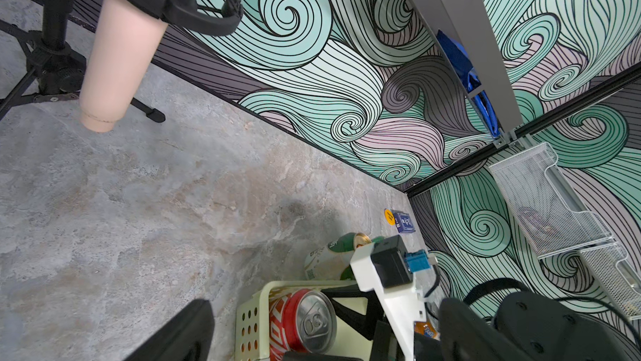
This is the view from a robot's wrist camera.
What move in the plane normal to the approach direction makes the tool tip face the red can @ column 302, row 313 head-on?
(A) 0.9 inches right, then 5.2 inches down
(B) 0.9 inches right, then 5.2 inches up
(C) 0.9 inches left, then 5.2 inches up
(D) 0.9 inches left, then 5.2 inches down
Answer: D
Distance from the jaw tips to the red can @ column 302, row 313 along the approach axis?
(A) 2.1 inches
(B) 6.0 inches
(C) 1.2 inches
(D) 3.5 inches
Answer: D
